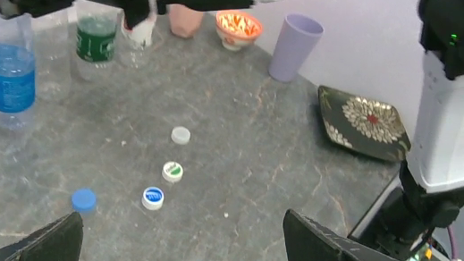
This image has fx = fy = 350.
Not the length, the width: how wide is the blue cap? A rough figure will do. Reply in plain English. For the blue cap, the width is 32 mm.
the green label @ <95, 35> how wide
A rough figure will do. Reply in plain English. For the green label @ <95, 35>, the width is 62 mm.
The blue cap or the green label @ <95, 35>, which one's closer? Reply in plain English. Of the green label @ <95, 35> and the blue cap, nearest the camera position is the blue cap.
